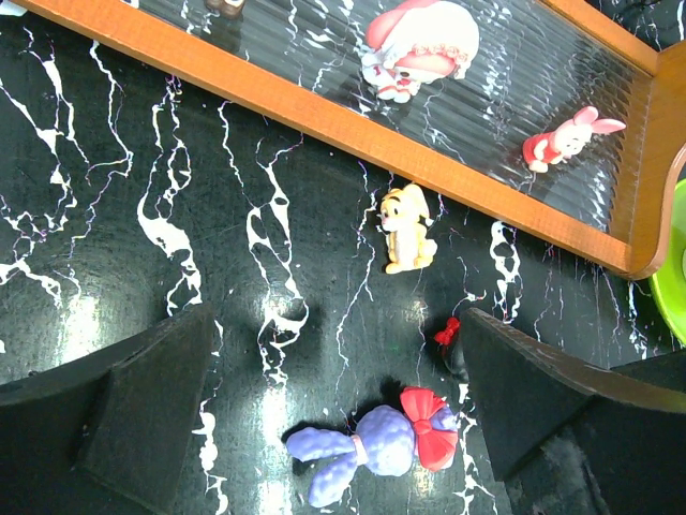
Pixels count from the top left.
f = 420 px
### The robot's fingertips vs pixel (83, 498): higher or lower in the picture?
In the picture, the robot's fingertips appear higher than pixel (83, 498).

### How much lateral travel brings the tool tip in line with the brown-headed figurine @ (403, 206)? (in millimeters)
35 mm to the right.

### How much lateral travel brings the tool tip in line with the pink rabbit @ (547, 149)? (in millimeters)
128 mm to the right.

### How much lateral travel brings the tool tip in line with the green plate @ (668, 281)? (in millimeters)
265 mm to the right.

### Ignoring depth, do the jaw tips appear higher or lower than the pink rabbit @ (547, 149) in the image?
The jaw tips are lower in the image.

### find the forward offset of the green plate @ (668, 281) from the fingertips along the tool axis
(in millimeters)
About 125 mm, forward only.

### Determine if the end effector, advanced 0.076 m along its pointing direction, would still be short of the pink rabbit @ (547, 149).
yes

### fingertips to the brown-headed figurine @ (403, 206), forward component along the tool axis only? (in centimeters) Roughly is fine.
About 10 cm, forward only.

